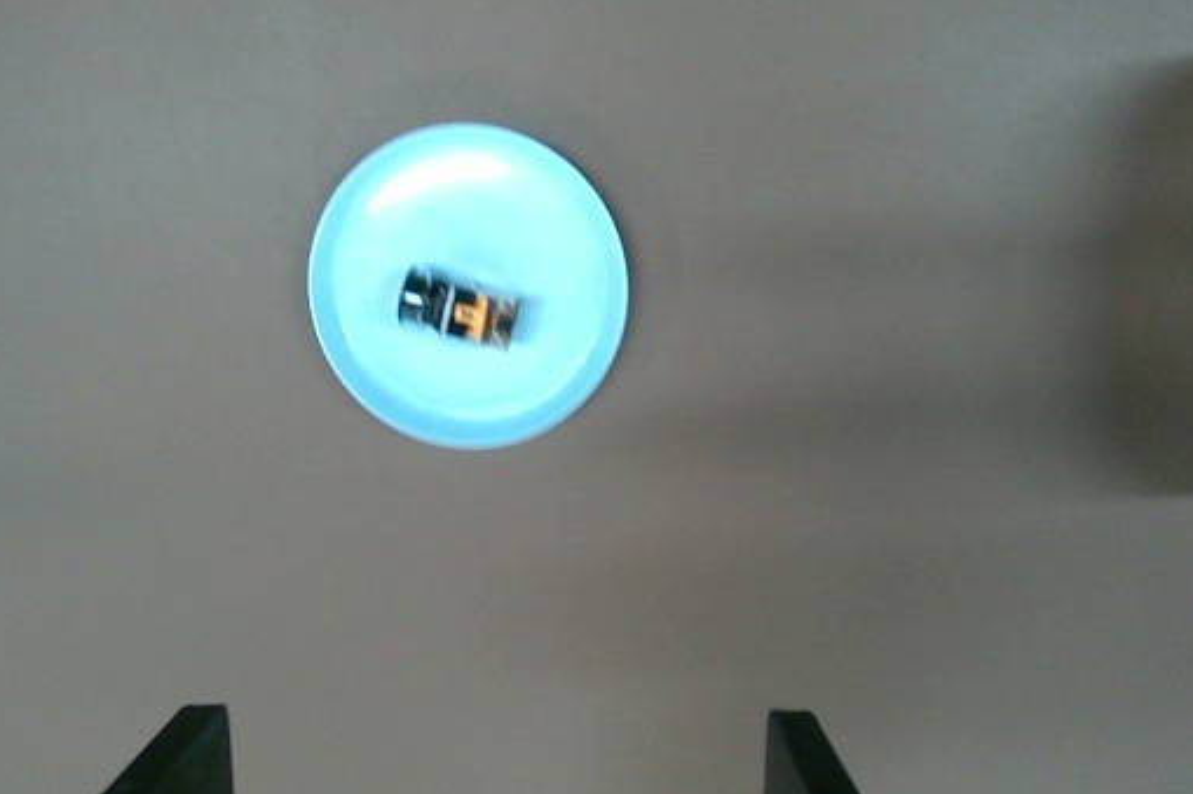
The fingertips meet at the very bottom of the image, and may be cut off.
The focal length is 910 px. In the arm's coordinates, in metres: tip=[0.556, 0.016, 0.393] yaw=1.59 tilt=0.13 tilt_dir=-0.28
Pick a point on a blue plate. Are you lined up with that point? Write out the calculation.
Blue plate: pixel (472, 202)
Going straight down, the gripper lands at: (563, 387)
Error right in the image ≈ -0.050 m
Error up in the image ≈ 0.109 m
Image right, in the arm's axes = (cos(yaw), sin(yaw)) = (cos(1.59), sin(1.59)) = (-0.019, 1.000)
Image up, in the arm's axes = (-sin(yaw), cos(yaw)) = (-1.000, -0.019)
Move = error right × image right + error up × image up = -0.050 × (-0.019, 1.000) + 0.109 × (-1.000, -0.019) = (-0.108, -0.052) m
New position = tip + move = (0.556, 0.016) + (-0.108, -0.052) = (0.448, -0.036) m
Length of the move = √((-0.108)² + (-0.052)²) = 0.120 m
Lined up (within 0.02 m)? 0.120 ≥ 0.02, so no
